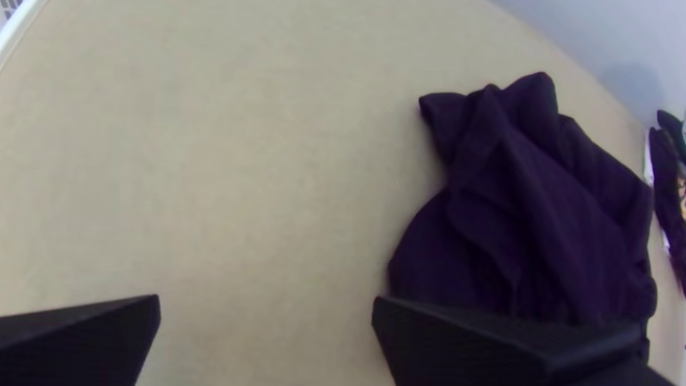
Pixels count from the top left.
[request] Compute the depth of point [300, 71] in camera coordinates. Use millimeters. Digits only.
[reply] 276
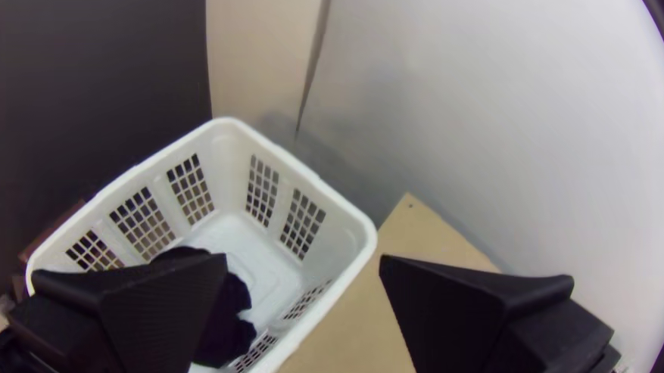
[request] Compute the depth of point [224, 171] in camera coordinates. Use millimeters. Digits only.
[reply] 564
